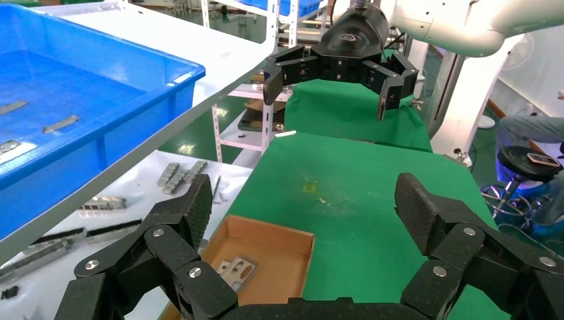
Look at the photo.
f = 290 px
The plate @ column 237, row 271 and the point at column 253, row 125 sit about 1555 millimetres from each other.
Between the plate @ column 237, row 271 and the point at column 406, row 162, the object deeper in the scene is the point at column 406, row 162.
In camera coordinates, the point at column 235, row 65 has a depth of 658 millimetres.
From the lens, the point at column 111, row 191 is about 864 millimetres away.
The range from the camera to the point at column 130, row 131 is 328 millimetres.
